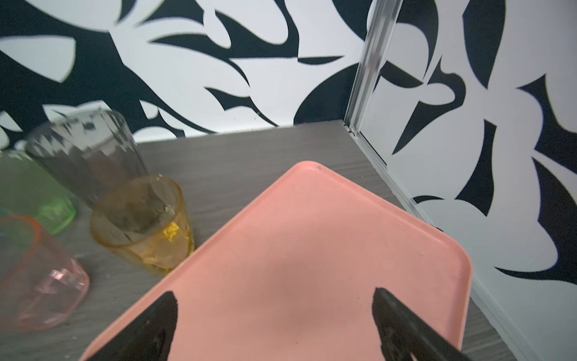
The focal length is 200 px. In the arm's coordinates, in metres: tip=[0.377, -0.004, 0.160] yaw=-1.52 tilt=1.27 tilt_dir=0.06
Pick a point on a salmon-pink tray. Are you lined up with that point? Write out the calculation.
Salmon-pink tray: at (269, 295)
Where the gripper would land, going straight down: (278, 353)
Offset right in the image ≈ -0.009 m
Offset up in the image ≈ 0.051 m
Image right, in the arm's axes = (cos(yaw), sin(yaw)) = (cos(-1.52), sin(-1.52)) = (0.051, -0.999)
Image up, in the arm's axes = (-sin(yaw), cos(yaw)) = (0.999, 0.051)
Move = offset right × image right + offset up × image up = -0.009 × (0.051, -0.999) + 0.051 × (0.999, 0.051) = (0.050, 0.012) m
Goal = tip + move = (0.377, -0.004) + (0.050, 0.012) = (0.427, 0.008) m
Length of the move = √(0.050² + 0.012²) = 0.051 m
Lined up (within 0.02 m)? 0.051 ≥ 0.02, so no
